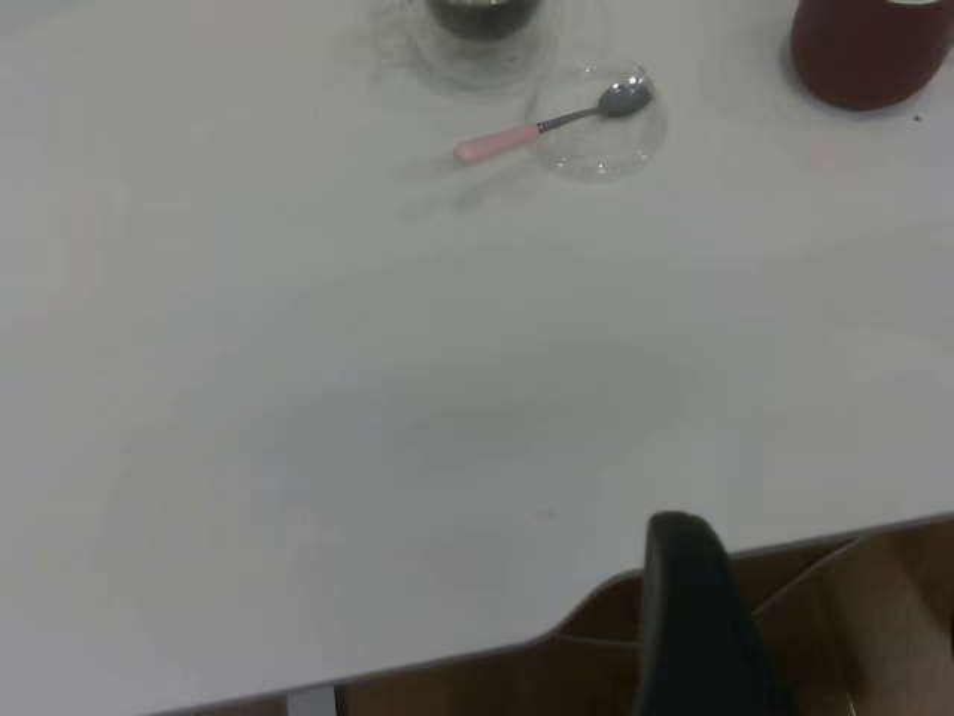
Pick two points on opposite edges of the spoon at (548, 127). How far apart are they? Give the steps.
Real span ~ 13.0 cm
Endpoints: (460, 162), (649, 88)
Span in the image = sqrt((649 - 460)**2 + (162 - 88)**2) = 203 px
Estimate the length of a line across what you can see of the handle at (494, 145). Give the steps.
Real span ~ 5.4 cm
Endpoints: (455, 156), (538, 133)
Span in the image = sqrt((538 - 455)**2 + (156 - 133)**2) = 86 px
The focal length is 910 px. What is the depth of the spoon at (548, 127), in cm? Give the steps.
Depth = focal length * real span / span in the image = 910 * 13.0 / 203 = 58.3 cm
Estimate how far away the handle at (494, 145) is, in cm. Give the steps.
Depth = focal length * real span / span in the image = 910 * 5.4 / 86 = 57.1 cm
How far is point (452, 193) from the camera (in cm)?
56.5
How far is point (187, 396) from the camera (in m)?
0.517
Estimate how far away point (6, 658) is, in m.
0.461
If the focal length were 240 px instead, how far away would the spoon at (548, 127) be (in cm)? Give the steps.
Depth = focal length * real span / span in the image = 240 * 13.0 / 203 = 15.4 cm
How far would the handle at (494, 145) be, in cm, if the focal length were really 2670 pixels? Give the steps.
Depth = focal length * real span / span in the image = 2670 * 5.4 / 86 = 167.7 cm
